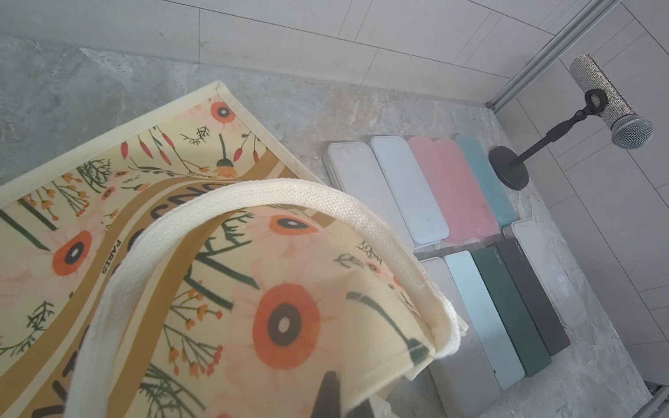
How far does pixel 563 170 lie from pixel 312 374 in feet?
2.871

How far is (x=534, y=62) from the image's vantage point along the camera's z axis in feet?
2.436

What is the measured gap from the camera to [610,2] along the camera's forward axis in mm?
626

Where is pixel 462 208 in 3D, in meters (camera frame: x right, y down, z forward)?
(0.251, 0.000, 0.564)

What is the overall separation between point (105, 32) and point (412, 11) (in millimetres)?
486

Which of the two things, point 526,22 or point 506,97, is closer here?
point 526,22

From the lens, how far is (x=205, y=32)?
1.508 ft

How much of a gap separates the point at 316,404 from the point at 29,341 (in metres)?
0.306

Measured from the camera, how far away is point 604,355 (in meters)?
0.555

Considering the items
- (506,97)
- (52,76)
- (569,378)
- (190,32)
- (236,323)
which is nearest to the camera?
(236,323)

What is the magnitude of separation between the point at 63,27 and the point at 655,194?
1.071 m

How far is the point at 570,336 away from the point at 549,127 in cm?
48.1

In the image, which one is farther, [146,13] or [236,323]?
[146,13]

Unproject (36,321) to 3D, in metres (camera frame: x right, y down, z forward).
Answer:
(-0.255, 0.090, 0.256)

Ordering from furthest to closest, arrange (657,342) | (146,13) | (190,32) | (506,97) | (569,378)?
(506,97), (657,342), (569,378), (190,32), (146,13)

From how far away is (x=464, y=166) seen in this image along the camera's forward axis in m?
0.623

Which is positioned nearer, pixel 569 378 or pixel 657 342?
pixel 569 378

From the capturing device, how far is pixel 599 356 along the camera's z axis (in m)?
0.551

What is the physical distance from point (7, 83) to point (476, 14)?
736mm

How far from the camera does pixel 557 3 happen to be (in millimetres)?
613

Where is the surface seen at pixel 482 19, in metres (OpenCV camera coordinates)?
(0.303, -0.360, 0.594)

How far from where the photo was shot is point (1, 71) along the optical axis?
0.363m

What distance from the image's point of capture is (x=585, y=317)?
57.4 cm
